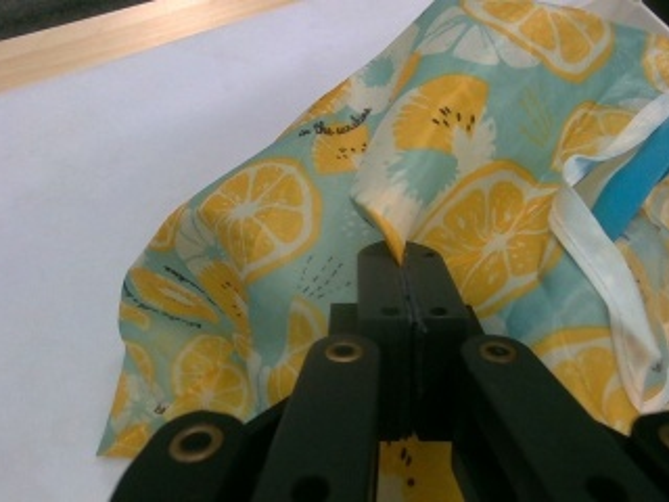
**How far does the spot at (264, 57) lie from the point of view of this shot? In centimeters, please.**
41.1 cm

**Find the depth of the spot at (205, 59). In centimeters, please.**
39.9 cm

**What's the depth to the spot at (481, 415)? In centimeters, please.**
6.5 cm

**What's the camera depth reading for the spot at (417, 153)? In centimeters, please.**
11.9 cm

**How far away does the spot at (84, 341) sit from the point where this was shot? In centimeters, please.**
29.7 cm

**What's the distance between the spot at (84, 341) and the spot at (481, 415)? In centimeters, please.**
29.8 cm

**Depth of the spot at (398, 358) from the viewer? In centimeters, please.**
8.1 cm

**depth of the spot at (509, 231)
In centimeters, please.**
13.9 cm

